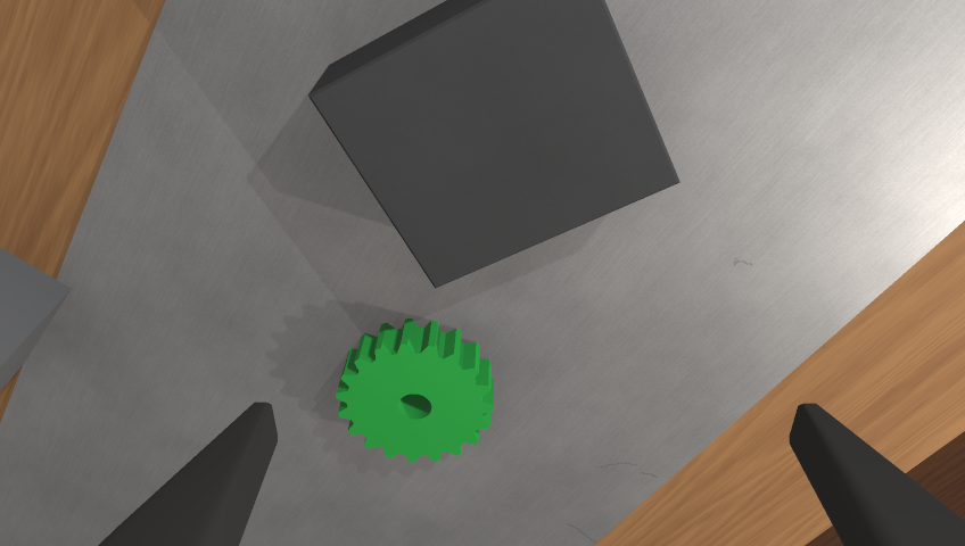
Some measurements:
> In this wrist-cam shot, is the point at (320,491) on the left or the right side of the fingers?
left
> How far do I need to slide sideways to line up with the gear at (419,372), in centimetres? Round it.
left: 3
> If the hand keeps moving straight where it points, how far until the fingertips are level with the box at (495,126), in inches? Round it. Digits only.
3
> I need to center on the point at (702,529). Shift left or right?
right
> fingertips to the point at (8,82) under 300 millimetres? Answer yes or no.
yes
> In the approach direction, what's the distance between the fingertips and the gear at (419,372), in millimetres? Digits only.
94
